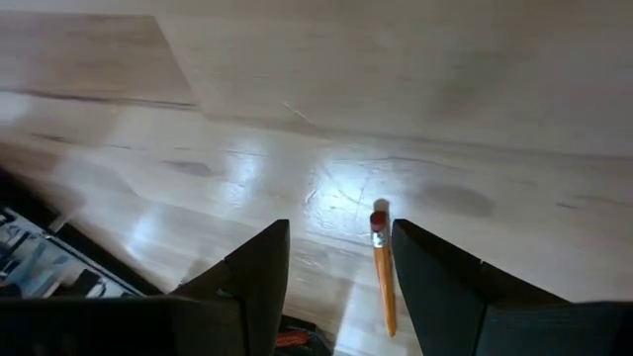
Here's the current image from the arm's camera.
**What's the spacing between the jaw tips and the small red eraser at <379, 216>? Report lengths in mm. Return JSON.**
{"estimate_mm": 41}

